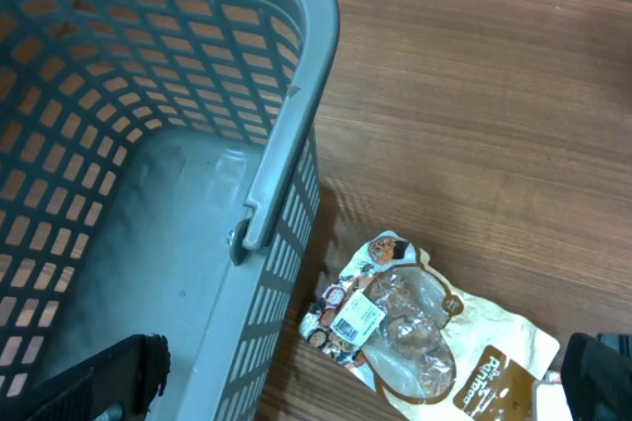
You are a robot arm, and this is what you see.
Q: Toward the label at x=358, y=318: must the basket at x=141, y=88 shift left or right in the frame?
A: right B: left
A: A
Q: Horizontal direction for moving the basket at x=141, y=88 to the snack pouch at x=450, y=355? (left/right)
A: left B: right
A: B
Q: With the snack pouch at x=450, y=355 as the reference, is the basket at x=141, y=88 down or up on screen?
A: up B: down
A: A
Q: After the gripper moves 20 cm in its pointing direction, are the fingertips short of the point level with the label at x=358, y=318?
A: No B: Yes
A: B
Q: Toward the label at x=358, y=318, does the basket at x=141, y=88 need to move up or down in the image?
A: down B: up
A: A
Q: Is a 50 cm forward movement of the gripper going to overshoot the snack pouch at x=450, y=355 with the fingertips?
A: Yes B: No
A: A
